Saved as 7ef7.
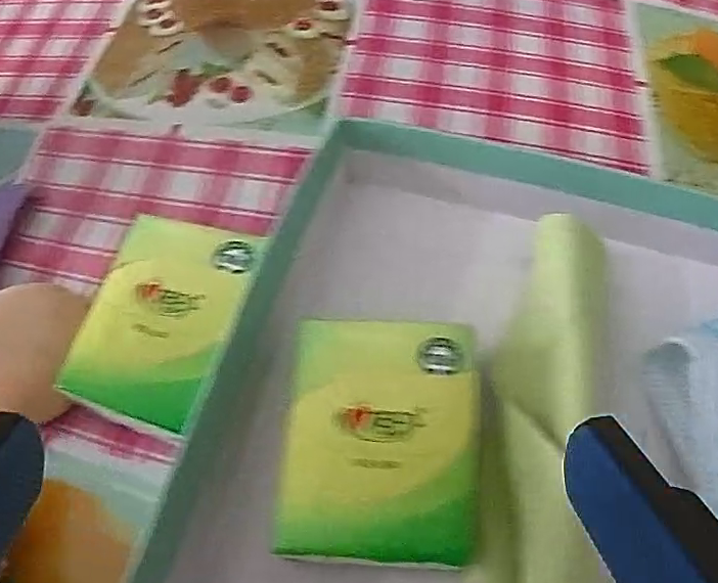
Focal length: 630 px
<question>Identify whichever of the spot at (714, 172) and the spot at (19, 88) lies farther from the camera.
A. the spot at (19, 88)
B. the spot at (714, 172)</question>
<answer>A</answer>
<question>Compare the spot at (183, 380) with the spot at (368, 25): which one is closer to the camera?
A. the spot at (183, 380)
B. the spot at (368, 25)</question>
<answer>A</answer>
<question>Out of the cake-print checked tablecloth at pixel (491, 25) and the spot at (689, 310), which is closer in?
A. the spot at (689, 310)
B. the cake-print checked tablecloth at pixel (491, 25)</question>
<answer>A</answer>
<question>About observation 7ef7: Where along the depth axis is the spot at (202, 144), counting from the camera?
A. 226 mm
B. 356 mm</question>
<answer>A</answer>
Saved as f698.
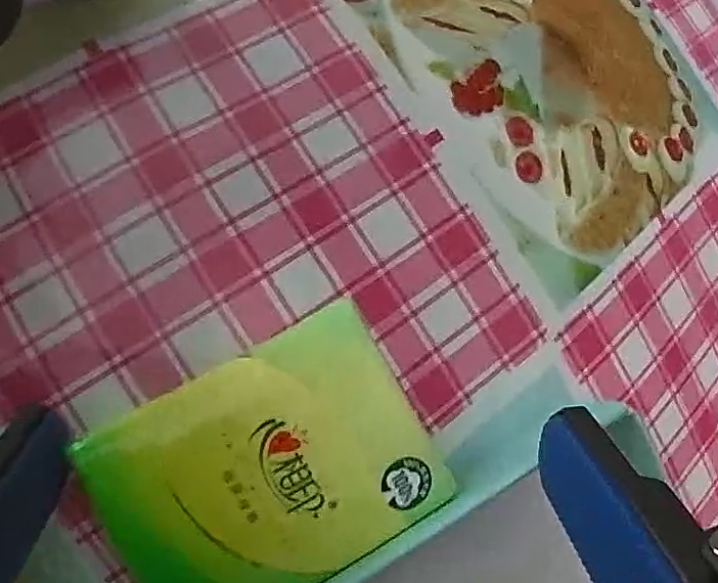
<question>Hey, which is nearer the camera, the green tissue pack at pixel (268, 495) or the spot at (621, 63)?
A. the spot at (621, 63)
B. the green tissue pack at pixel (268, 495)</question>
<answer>B</answer>
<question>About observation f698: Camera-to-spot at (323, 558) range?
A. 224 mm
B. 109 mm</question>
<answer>B</answer>
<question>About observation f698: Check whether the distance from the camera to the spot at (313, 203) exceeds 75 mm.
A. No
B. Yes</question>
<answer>B</answer>
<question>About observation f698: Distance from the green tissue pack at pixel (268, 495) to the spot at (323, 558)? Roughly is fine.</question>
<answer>16 mm</answer>
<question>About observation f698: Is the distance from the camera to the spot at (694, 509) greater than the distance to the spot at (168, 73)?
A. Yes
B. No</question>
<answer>A</answer>
